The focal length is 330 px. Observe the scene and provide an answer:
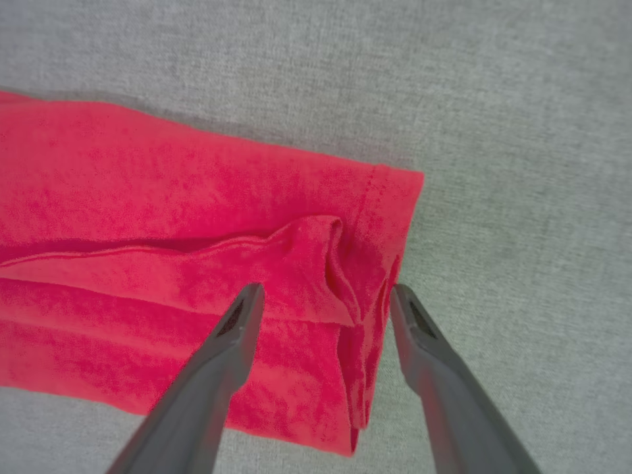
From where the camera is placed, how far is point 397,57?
0.393ft

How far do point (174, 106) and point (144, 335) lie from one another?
3.61 inches

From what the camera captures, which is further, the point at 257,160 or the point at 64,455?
the point at 64,455

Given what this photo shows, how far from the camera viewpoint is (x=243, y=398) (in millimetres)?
137

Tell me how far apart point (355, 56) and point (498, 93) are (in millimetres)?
56

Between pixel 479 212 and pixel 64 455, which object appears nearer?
pixel 479 212

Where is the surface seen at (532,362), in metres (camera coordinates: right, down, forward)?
(0.094, 0.054, 0.137)

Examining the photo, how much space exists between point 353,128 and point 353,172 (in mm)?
24

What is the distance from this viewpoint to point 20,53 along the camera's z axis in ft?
0.408

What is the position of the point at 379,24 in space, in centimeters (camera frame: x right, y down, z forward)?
(2.3, -7.9, 11.8)

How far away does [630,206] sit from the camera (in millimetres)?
125

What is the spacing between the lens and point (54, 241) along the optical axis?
0.129 metres

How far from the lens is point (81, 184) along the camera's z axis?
0.123 metres

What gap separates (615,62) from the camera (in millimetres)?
118

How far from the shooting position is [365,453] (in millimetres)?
152

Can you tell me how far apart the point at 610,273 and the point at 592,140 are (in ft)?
0.180
